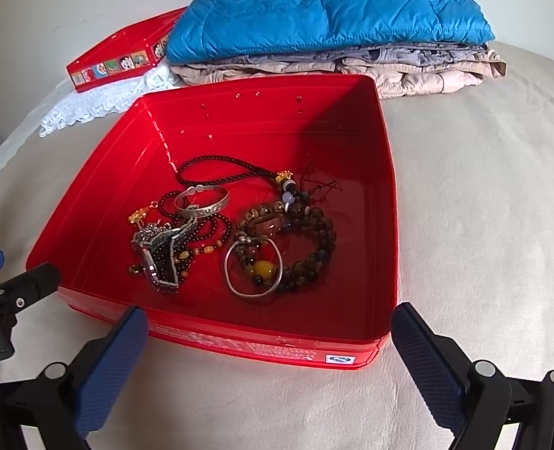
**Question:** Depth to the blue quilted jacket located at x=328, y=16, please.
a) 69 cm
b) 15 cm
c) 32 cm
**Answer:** c)

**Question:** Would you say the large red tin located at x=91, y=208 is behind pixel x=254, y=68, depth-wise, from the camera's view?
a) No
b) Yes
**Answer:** a)

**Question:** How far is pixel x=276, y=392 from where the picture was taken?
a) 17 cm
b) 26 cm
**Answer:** a)

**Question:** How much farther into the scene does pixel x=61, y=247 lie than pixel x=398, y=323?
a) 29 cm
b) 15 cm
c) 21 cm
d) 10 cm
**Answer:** d)

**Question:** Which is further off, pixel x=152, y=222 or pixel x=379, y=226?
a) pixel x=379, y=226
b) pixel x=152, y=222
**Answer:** b)

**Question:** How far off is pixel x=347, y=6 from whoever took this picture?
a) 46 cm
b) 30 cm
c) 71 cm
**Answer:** b)

